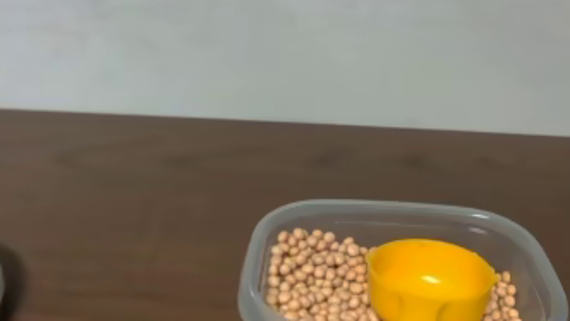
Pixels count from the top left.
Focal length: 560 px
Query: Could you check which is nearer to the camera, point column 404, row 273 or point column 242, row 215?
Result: point column 404, row 273
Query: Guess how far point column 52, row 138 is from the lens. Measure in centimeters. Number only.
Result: 57.6
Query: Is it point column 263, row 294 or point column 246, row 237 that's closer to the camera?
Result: point column 263, row 294
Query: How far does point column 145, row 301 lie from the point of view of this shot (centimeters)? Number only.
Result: 36.2
